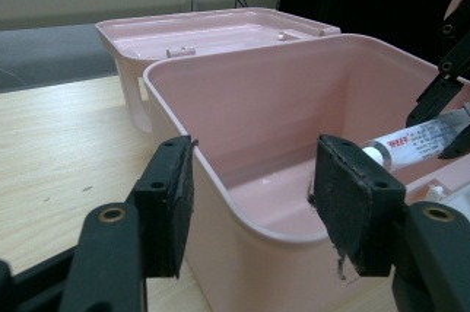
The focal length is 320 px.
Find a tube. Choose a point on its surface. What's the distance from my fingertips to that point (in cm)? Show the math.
Where the fingertips would meet: pixel (256, 158), depth ≈ 11.4 cm
Tube: pixel (406, 147), depth ≈ 18.5 cm
Ahead = object depth - fingertip depth = 18.5 - 11.4 = 7.1 cm
Right of the fingertips ≈ 9.4 cm
Down from the fingertips ≈ -0.1 cm
Total distance = √(ahead² + right² + down²) = √(7.1² + 9.4² + (-0.1)²) = 11.8 cm
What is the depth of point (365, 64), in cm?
29.8
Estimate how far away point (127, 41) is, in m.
0.345
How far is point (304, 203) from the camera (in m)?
0.295
